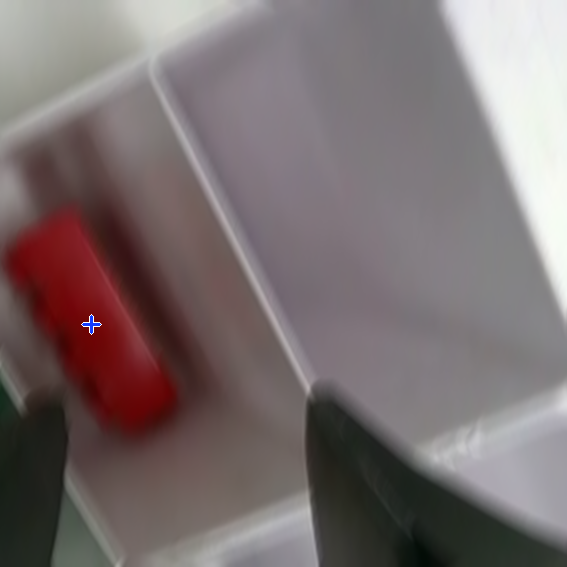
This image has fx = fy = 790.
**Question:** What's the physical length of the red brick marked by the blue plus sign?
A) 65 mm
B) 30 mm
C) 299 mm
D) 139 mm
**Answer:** A)

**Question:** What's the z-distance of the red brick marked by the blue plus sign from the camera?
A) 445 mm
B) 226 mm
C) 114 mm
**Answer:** B)

